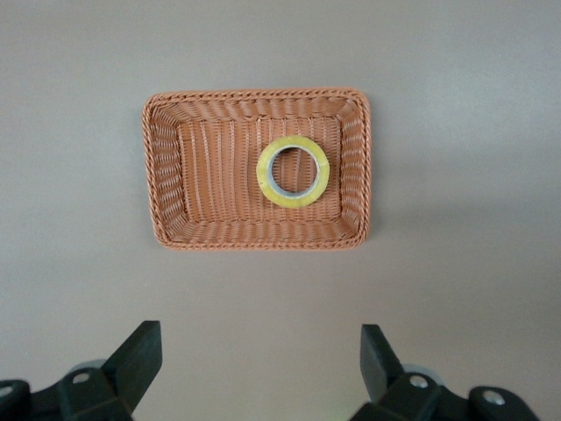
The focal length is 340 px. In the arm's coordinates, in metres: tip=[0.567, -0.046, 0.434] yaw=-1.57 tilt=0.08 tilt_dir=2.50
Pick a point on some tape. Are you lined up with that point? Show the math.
Tape: pixel (287, 199)
Spot straight below the gripper: (289, 212)
Offset right in the picture ≈ -0.002 m
Offset up in the picture ≈ 0.029 m
Picture right, in the arm's axes = (cos(yaw), sin(yaw)) = (cos(-1.57), sin(-1.57)) = (0.001, -1.000)
Picture up, in the arm's axes = (-sin(yaw), cos(yaw)) = (1.000, 0.001)
Move = offset right * picture right + offset up * picture up = -0.002 * (0.001, -1.000) + 0.029 * (1.000, 0.001) = (0.029, 0.002) m
New position = tip + move = (0.567, -0.046) + (0.029, 0.002) = (0.596, -0.044) m
Length of the move = sqrt(0.029^2 + 0.002^2) = 0.029 m
Lined up (within 0.02 m)? 0.029 >= 0.02, so no
